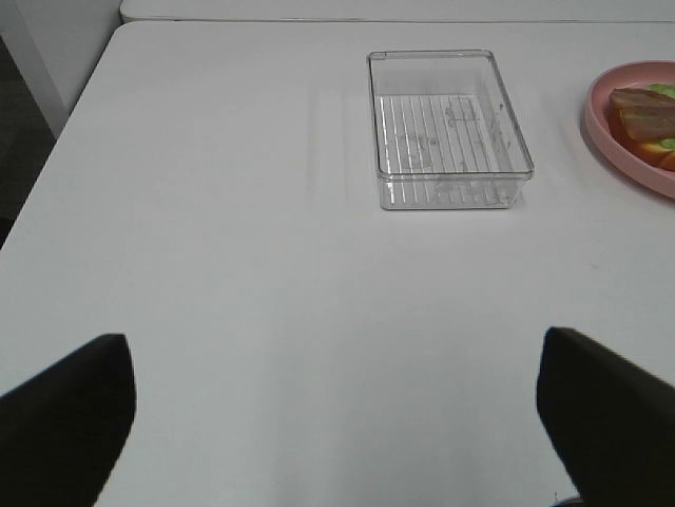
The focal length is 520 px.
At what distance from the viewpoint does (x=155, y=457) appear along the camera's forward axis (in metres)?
0.338

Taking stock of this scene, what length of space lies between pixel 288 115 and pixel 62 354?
1.042 ft

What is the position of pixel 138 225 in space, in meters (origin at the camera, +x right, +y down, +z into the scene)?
(-0.175, -0.004, 0.464)

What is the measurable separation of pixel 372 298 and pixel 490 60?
11.58 inches

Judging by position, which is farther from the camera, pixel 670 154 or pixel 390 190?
pixel 670 154

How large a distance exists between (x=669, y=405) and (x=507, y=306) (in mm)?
339

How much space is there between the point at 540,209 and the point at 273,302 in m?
0.258

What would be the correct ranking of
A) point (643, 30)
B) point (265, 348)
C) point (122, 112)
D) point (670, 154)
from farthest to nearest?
point (643, 30) > point (122, 112) > point (670, 154) > point (265, 348)

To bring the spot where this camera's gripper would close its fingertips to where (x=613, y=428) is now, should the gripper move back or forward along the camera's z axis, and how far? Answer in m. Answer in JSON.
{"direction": "back", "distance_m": 0.027}

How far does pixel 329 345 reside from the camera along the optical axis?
38.9 cm

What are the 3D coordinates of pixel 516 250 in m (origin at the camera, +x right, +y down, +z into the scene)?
(0.155, 0.018, 0.448)

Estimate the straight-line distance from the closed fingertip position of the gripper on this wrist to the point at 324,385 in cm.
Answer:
26.1

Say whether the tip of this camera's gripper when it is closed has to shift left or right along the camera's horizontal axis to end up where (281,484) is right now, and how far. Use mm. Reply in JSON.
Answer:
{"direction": "left", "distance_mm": 34}

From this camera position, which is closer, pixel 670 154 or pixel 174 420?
pixel 174 420

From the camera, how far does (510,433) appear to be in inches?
13.73

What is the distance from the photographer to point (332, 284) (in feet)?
1.392

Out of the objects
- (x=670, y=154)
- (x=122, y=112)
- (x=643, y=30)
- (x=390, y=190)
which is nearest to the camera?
(x=390, y=190)

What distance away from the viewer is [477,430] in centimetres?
35.0

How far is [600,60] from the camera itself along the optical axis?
633 mm

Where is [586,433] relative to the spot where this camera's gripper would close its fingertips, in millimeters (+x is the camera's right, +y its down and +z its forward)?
(49, 8, -18)

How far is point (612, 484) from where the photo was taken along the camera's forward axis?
3.73 inches

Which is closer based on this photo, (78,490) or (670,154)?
(78,490)

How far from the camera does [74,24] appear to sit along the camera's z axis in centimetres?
58.6

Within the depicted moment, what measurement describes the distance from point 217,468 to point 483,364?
196 mm

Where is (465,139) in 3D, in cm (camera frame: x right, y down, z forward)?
(13.5, -9.4, 54.0)

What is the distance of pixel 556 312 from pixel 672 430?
1.159 feet

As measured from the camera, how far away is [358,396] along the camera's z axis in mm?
364
